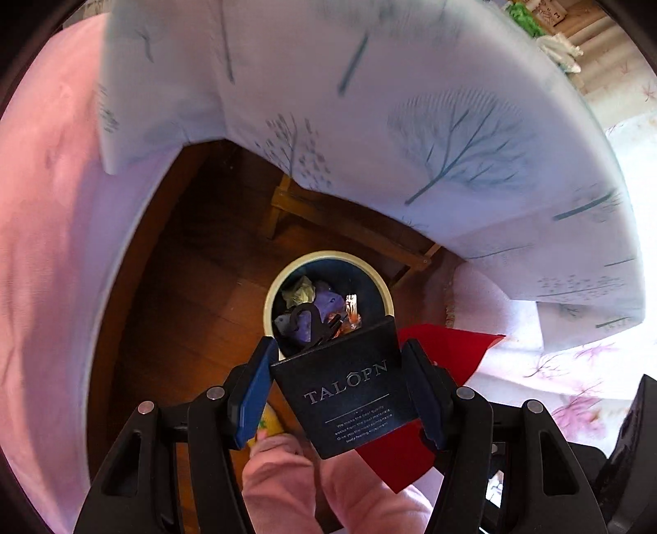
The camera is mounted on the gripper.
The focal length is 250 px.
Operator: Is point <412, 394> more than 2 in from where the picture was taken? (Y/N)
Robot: Y
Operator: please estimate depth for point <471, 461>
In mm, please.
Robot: roughly 44 mm
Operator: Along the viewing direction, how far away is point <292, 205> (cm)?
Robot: roughly 54.9 cm
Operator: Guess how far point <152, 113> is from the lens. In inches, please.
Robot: roughly 5.0 in
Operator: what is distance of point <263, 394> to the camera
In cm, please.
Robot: roughly 9.1 cm
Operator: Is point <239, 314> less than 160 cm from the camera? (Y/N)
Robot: Y
